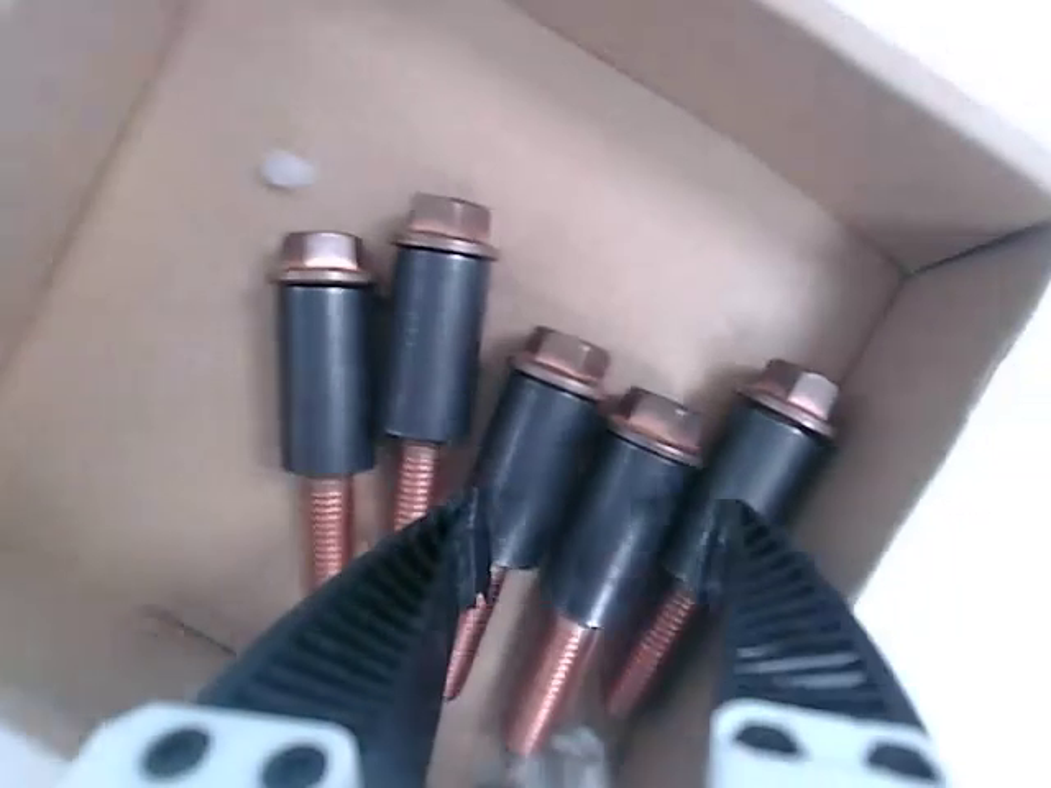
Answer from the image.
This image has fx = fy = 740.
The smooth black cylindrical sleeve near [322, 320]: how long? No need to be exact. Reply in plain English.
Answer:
I'd put the smooth black cylindrical sleeve near [322, 320] at 0.04 metres.
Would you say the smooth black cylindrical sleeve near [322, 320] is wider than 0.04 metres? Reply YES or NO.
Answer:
NO
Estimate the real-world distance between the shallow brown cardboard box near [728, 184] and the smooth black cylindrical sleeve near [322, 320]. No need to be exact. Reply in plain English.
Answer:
I get 0.09 metres.
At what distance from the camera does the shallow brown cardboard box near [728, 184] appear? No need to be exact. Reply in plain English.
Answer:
It's about 0.17 metres away.
